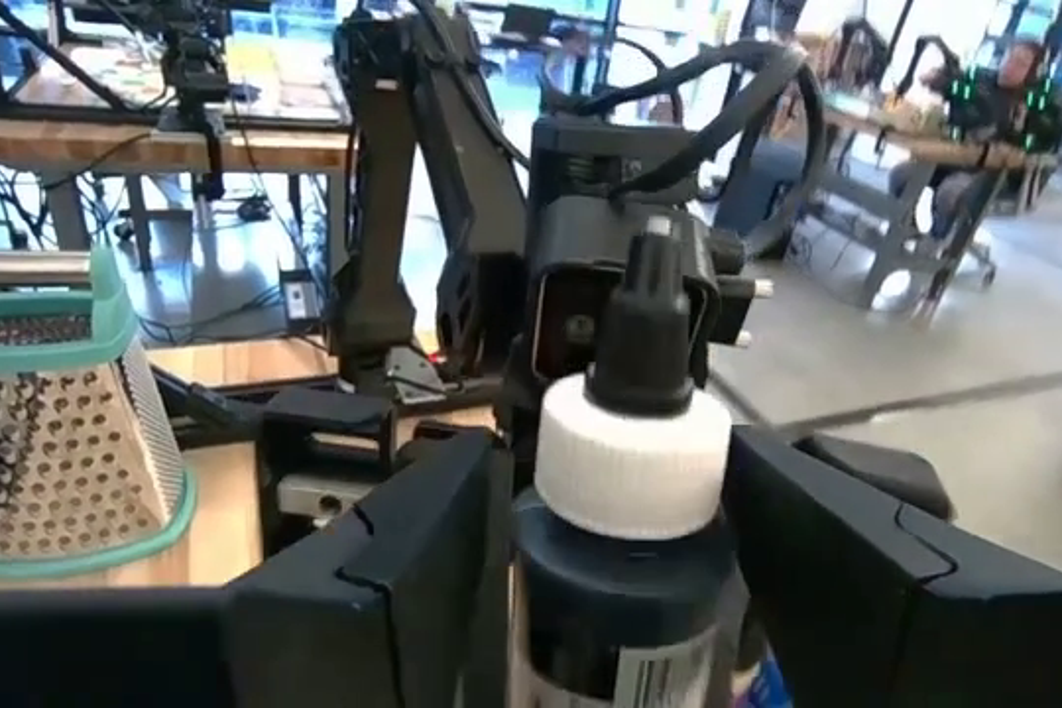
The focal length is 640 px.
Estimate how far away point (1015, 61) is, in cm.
325.8
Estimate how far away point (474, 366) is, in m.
0.300
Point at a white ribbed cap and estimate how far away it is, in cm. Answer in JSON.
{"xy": [630, 471], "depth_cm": 8.1}
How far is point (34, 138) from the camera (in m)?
1.276
